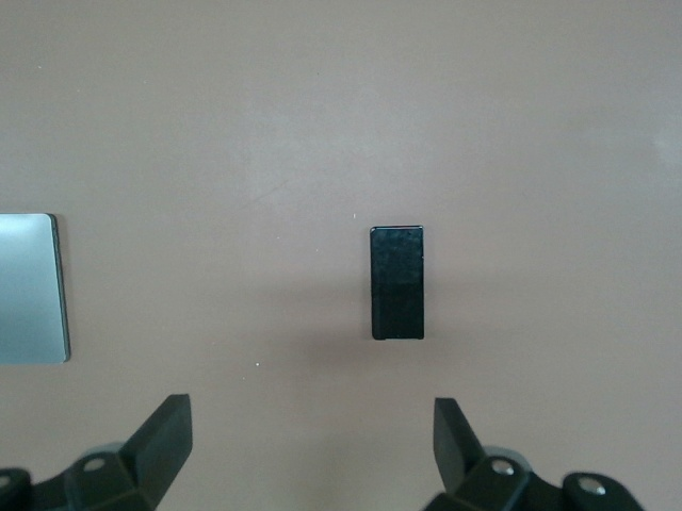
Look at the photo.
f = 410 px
<question>What's the depth of the phone near (396, 282) in this frame, in inches? Leave out the unit.</question>
<answer>22.1</answer>
<question>How far are the point at (216, 394) and the phone near (396, 282) from each other, in inches? Leave out the unit.</question>
<answer>12.0</answer>
<question>Checking: how far is the point at (67, 68) from my camera right now, in inches? Leave out the unit.</question>
<answer>21.3</answer>
<question>Estimate how far from the lens the point at (531, 349) is. (in inches) Leave out the unit.</question>
<answer>22.8</answer>
<question>What's the z-distance of the point at (52, 426) from the camera, in inches? Leave out the unit.</question>
<answer>23.6</answer>
<question>what depth is the point at (216, 394) at
(in inches) Leave out the unit.</question>
<answer>23.3</answer>
<question>The point at (290, 484) — depth, in inches? Leave out the unit.</question>
<answer>23.9</answer>
<question>i need the depth for the point at (75, 468)
(in inches) Leave out the unit.</question>
<answer>4.2</answer>
